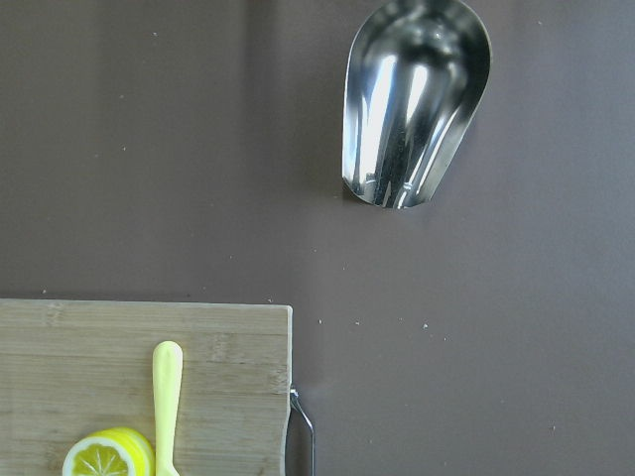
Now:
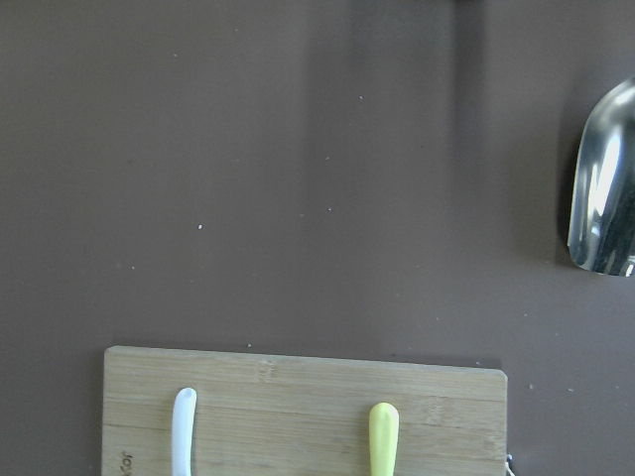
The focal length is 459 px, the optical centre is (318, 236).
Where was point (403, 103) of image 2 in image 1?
[195, 40]
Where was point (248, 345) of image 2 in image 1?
[43, 291]
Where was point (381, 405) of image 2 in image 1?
[165, 343]
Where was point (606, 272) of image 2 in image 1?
[384, 204]
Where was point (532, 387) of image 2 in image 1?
[321, 322]
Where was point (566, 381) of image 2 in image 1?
[352, 315]
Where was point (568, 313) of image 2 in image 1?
[354, 248]
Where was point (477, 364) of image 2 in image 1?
[269, 301]
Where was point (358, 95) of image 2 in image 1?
[152, 32]
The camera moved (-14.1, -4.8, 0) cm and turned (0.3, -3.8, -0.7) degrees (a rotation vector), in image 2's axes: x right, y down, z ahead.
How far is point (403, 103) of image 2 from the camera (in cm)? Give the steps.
Match in image 1: (195, 40)
Lens distortion: small
Without the rotation = (195, 40) rotated by (-0.3, 3.8, 0.7) degrees = (230, 44)
Disparity in x = 230 - 403 = -173 px
Pixels from centre = 230 - 318 = -88 px
Depth = (focal length * move right - pixels from centre * move ahead) / disparity = (459 * (-14.1) - (-88) * 0) / (-173) = (-6471.9 - 0) / (-173) = -6471.9 / (-173) = 37.4 cm
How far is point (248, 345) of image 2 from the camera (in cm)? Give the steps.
Match in image 1: (43, 291)
Lens distortion: small
Without the rotation = (43, 291) rotated by (-0.3, 3.8, 0.7) degrees = (82, 288)
Disparity in x = 82 - 248 = -166 px
Pixels from centre = 82 - 318 = -236 px
Depth = (focal length * move right - pixels from centre * move ahead) / disparity = (459 * (-14.1) - (-236) * 0) / (-166) = (-6471.9 - 0) / (-166) = -6471.9 / (-166) = 39.0 cm
